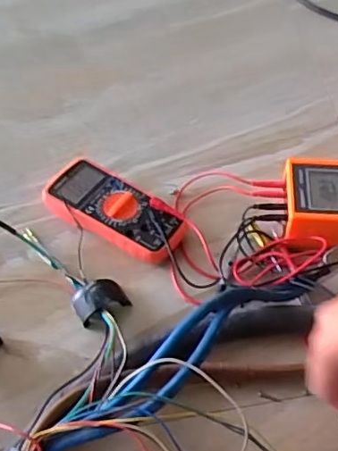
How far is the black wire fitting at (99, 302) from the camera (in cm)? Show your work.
Edge pixels: (75, 311), (121, 288)
Actual size ≈ 5.8 cm
Size in pixels = √((121 - 75)² + (311 - 288)²) = 51 px
Focal length ≈ 540 px
Distance from the camera = focal length · actual size / size in pixels = 540 · 5.8 / 51 = 61.4 cm
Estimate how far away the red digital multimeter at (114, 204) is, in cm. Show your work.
Edge pixels: (53, 177), (177, 247)
Actual size ≈ 17.5 cm
Size in pixels = √((177 - 53)² + (247 - 177)²) = 142 px
Distance from the camera = focal length · actual size / size in pixels = 540 · 17.5 / 142 = 66.5 cm
